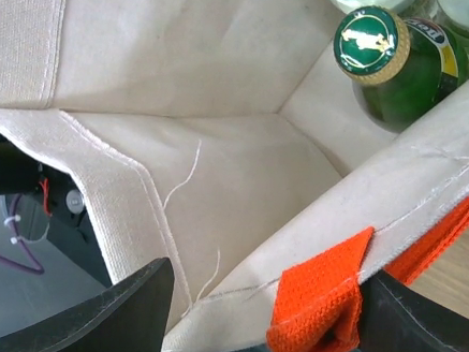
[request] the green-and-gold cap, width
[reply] approx. 2.8 centimeters
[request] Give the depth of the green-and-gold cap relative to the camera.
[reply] approx. 15.8 centimeters
